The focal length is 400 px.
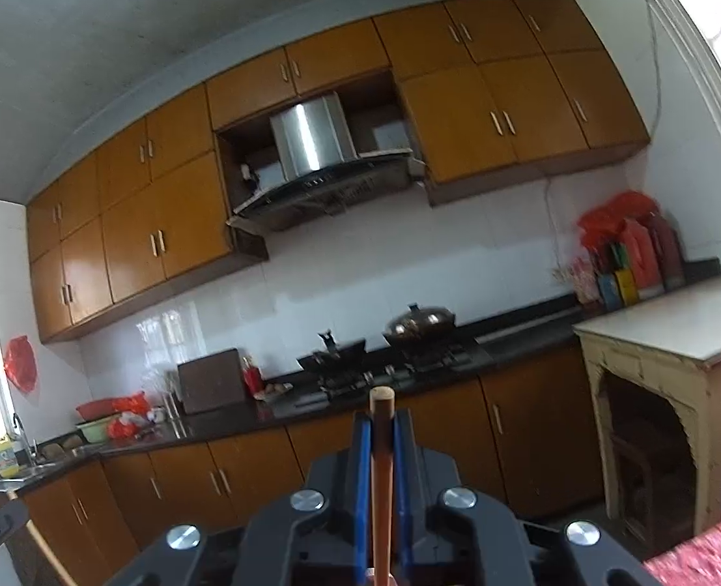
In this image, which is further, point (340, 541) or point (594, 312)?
point (594, 312)

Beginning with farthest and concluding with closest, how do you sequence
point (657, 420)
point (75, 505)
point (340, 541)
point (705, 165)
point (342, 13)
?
point (342, 13), point (75, 505), point (705, 165), point (657, 420), point (340, 541)

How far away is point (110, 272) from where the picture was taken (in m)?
1.857

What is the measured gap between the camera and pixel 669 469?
0.814 m

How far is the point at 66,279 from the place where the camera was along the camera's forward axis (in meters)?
1.925

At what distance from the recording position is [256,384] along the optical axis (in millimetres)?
1988

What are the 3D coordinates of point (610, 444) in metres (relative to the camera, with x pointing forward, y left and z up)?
(1.173, -0.908, -0.539)

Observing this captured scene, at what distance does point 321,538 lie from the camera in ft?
0.227

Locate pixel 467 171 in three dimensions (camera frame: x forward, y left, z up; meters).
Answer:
(1.571, -0.436, 0.511)

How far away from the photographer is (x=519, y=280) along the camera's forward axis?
188.2 cm

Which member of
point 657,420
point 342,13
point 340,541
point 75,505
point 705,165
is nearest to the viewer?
point 340,541

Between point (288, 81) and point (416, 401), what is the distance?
1.546m

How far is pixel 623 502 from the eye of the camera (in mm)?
1047

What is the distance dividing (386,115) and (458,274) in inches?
36.78

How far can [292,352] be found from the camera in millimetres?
2058

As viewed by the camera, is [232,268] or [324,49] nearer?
[324,49]

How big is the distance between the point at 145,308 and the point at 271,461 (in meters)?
1.363

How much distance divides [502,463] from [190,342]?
177.6 cm

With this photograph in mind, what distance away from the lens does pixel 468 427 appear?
1.356m

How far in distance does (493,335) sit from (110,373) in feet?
7.873

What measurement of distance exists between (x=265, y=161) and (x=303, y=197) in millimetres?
623

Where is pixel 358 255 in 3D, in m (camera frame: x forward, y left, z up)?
(2.019, 0.010, 0.188)

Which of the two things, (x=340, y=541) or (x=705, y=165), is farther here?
(x=705, y=165)
